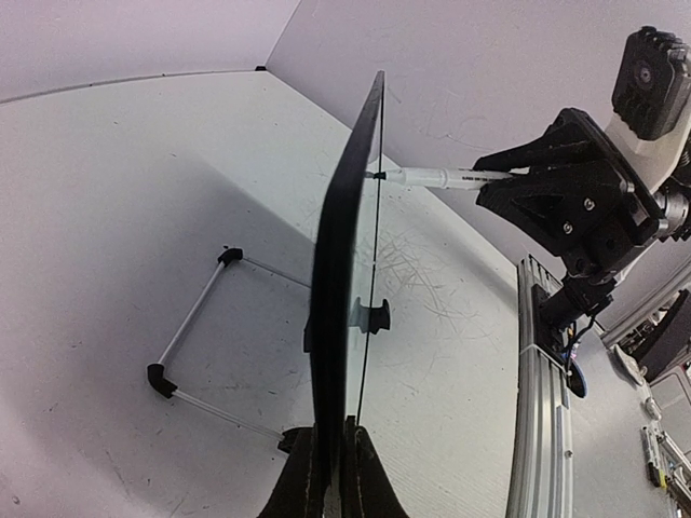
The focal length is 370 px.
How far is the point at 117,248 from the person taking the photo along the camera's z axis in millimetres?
272

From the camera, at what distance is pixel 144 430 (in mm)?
192

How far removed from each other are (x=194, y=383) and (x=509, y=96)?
0.703 metres

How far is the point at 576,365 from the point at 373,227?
0.440 m

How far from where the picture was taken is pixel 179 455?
193 mm

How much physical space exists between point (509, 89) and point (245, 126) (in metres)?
0.498

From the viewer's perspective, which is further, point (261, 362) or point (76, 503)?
point (261, 362)

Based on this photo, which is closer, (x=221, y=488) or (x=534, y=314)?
(x=221, y=488)

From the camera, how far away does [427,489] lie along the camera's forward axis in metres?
0.263

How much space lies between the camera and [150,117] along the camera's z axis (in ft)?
1.391

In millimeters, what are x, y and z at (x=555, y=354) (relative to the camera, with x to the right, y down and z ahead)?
(355, 166, 508)

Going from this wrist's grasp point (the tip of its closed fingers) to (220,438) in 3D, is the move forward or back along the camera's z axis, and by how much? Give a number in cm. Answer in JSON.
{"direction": "forward", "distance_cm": 12.3}

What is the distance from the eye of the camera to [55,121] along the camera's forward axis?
0.321m

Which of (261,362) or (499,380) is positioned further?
(499,380)

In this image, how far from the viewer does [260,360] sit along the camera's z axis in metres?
0.277

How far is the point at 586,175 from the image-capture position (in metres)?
0.158

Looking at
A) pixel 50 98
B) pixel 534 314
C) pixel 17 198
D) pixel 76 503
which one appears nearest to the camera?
pixel 76 503

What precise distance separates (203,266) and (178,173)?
134mm

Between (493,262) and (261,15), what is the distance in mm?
687

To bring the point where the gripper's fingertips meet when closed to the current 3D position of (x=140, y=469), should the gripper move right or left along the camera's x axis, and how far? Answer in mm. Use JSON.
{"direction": "left", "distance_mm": 118}

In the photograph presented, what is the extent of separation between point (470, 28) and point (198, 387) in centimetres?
73.9

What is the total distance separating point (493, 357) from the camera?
0.446 meters

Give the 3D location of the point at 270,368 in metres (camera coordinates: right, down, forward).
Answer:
(-0.052, 0.092, 0.277)

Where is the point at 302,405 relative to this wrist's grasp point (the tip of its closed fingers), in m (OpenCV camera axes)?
(-0.026, 0.067, 0.174)

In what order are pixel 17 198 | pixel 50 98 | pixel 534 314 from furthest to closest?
pixel 534 314
pixel 50 98
pixel 17 198

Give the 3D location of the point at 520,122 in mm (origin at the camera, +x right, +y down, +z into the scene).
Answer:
(362, -254, 628)

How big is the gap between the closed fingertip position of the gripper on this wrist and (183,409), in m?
0.169
